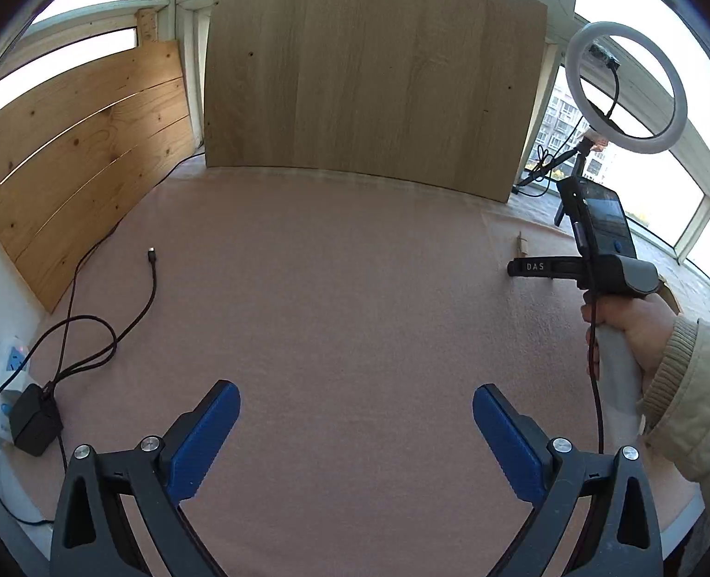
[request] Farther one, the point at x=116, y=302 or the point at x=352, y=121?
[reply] The point at x=352, y=121
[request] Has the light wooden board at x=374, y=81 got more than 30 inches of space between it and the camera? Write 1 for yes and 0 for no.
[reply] 0
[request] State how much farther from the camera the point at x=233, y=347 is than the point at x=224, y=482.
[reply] About 2.8 inches
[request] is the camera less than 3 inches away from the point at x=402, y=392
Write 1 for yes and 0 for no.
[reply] 0
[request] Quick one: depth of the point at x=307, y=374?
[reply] About 8.4 inches
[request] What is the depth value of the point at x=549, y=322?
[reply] About 10.7 inches
